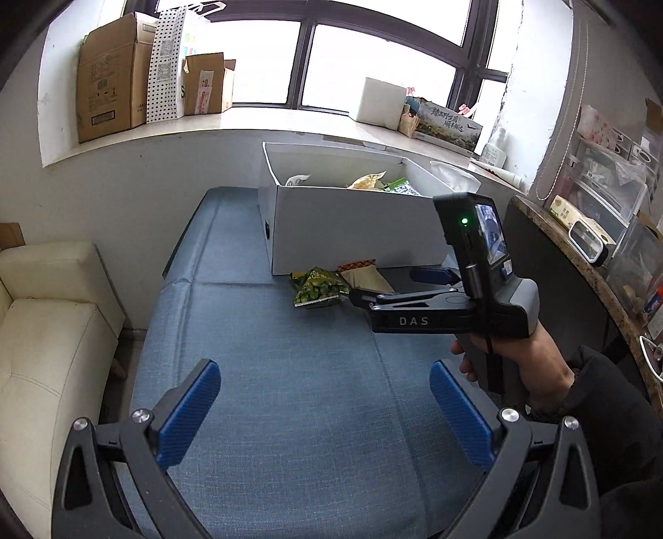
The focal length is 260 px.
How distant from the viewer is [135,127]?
464 mm

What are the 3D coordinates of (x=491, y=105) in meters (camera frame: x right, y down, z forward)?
(0.691, -0.765, 0.695)

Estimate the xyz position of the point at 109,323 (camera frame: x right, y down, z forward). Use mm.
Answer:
(-686, 113, 579)

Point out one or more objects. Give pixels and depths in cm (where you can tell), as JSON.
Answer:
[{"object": "blue-covered table", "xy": [269, 373], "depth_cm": 22.3}, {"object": "cream sofa", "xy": [46, 332]}, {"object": "green packet", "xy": [317, 287], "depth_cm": 27.4}, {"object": "tan packet", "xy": [369, 278], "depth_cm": 31.7}, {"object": "white box", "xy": [379, 102], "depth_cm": 69.9}, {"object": "dark counter", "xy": [580, 265]}]

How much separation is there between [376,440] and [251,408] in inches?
4.45

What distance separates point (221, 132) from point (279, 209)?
31.7 cm

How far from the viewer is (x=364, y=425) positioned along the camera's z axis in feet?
0.661

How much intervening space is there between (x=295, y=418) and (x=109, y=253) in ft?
2.314

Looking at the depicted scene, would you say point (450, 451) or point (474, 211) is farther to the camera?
point (450, 451)

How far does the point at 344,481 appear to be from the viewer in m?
0.161

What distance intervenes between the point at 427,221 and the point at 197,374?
0.328 meters

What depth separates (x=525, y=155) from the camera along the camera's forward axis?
22.90 inches

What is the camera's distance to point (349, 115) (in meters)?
0.815

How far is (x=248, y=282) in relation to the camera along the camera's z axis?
30.0 centimetres

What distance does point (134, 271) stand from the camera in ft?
1.912

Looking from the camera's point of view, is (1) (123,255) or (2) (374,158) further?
(1) (123,255)

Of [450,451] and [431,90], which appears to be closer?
[450,451]

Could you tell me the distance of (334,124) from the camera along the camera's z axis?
60.8 cm
